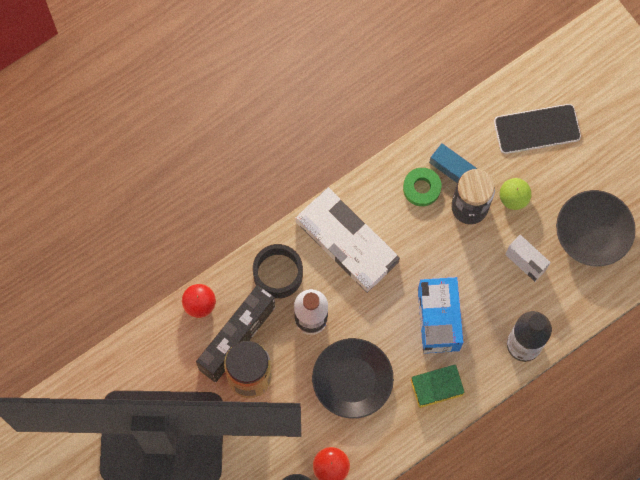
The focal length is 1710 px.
What distance separates the box at (527, 258) from the camera? Give it in feet. A rough figure will do. Return JSON.

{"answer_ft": 10}

Am I right that the jar at (473, 196) is wider than 0.5 ft? Return JSON.

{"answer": false}

